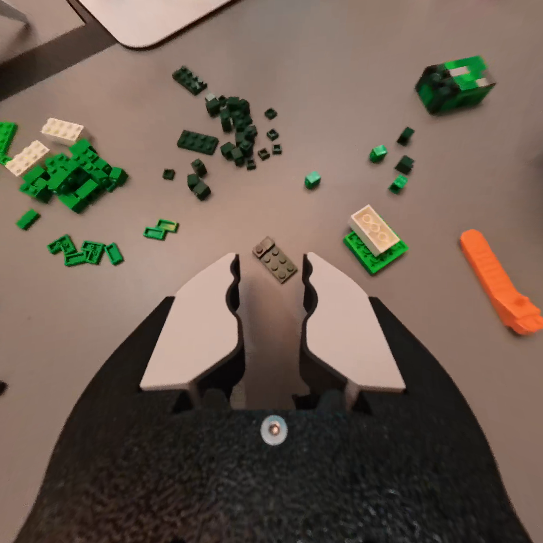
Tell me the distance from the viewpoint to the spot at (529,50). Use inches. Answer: About 8.5 in from the camera.
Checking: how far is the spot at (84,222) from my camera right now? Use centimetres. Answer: Depth: 17.9 cm.
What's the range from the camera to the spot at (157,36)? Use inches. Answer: It's about 8.9 in away.
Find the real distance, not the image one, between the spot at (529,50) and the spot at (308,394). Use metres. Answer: Close to 0.368 m.
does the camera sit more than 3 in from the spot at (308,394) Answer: yes
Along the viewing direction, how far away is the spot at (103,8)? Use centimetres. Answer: Its depth is about 23.8 cm.
